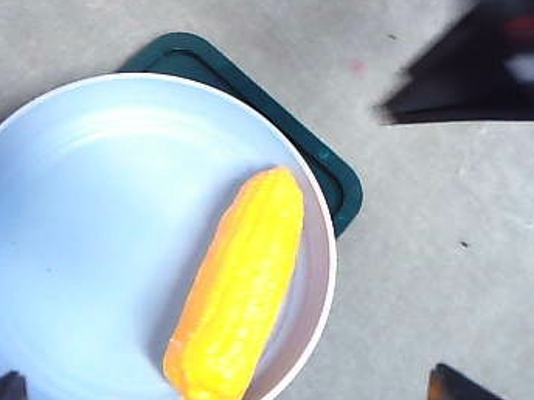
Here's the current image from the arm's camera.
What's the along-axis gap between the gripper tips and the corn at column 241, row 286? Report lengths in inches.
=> 8.2 in
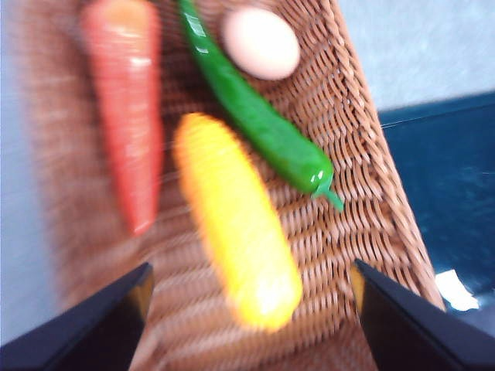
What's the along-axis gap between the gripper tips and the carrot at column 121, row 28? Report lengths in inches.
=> 4.8 in
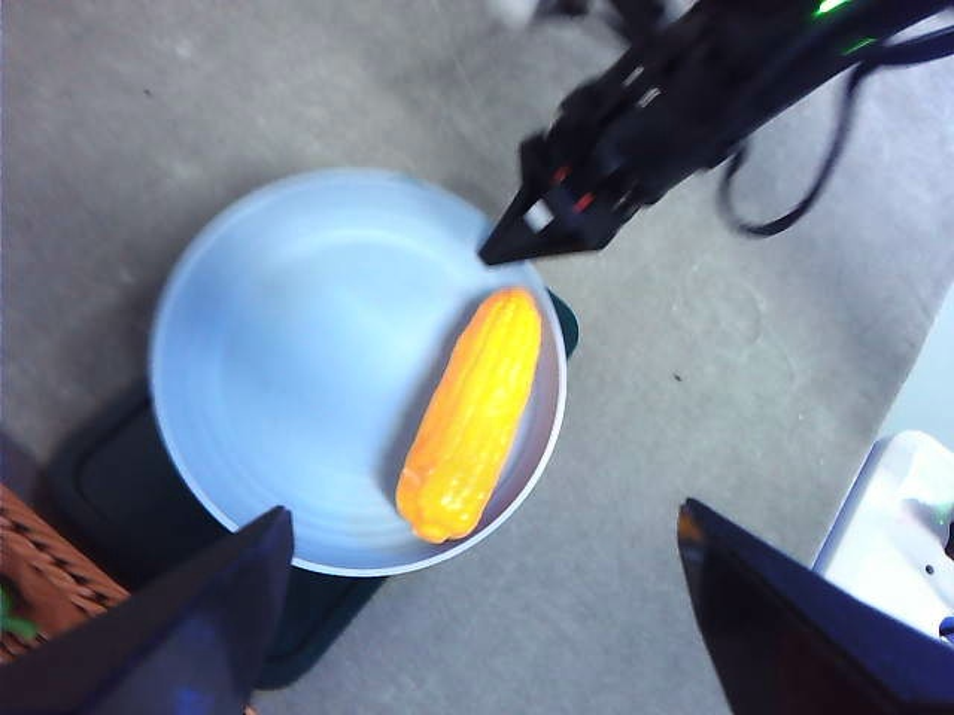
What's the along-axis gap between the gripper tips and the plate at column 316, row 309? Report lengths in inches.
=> 10.6 in
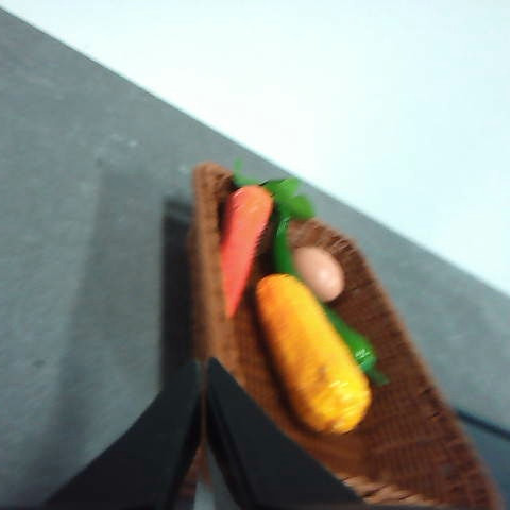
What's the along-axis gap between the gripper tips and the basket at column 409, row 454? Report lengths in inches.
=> 5.9 in
